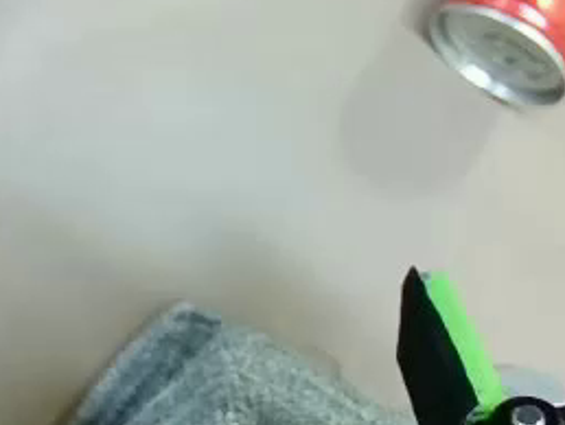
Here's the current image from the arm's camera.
The z-distance from the camera to the surface at <480, 185> is 28 centimeters.
The z-distance from the camera to the surface at <452, 261> is 28 centimeters.
The z-distance from the camera to the surface at <423, 351> is 14 centimeters.
The z-distance from the camera to the surface at <272, 217> is 26 centimeters.
The z-distance from the camera to the surface at <371, 176> is 27 centimeters.
The z-distance from the camera to the surface at <443, 16> is 26 centimeters.
Relative to the camera, the surface at <434, 75> sits at a depth of 28 centimeters.
